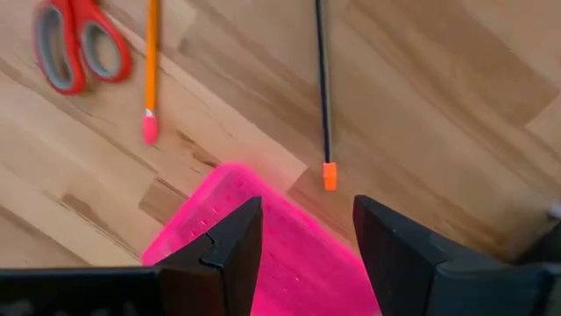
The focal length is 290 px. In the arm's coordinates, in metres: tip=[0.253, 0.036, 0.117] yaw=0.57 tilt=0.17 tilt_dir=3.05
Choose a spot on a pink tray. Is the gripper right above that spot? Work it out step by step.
Pink tray: pixel (312, 279)
Where the gripper would land: (320, 141)
Gap right in the image: about -0.003 m
Gap up in the image: about -0.127 m
Image right, in the arm's axes = (cos(yaw), sin(yaw)) = (cos(0.57), sin(0.57)) = (0.842, 0.540)
Image up, in the arm's axes = (-sin(yaw), cos(yaw)) = (-0.540, 0.842)
Move = gap right * image right + gap up * image up = -0.003 * (0.842, 0.540) + (-0.127) * (-0.540, 0.842) = (0.066, -0.109) m
New position = tip + move = (0.253, 0.036) + (0.066, -0.109) = (0.319, -0.073) m
Length of the move = sqrt(0.066^2 + (-0.109)^2) = 0.127 m
Lined up (within 0.02 m)? 0.127 >= 0.02, so no
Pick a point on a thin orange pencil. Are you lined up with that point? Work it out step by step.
Thin orange pencil: pixel (152, 30)
Where the gripper would land: (320, 141)
Gap right in the image: about -0.133 m
Gap up in the image: about 0.087 m
Image right, in the arm's axes = (cos(yaw), sin(yaw)) = (cos(0.57), sin(0.57)) = (0.842, 0.540)
Image up, in the arm's axes = (-sin(yaw), cos(yaw)) = (-0.540, 0.842)
Move = gap right * image right + gap up * image up = -0.133 * (0.842, 0.540) + 0.087 * (-0.540, 0.842) = (-0.159, 0.001) m
New position = tip + move = (0.253, 0.036) + (-0.159, 0.001) = (0.094, 0.037) m
Length of the move = sqrt((-0.159)^2 + 0.001^2) = 0.159 m
Lined up (within 0.02 m)? 0.159 >= 0.02, so no
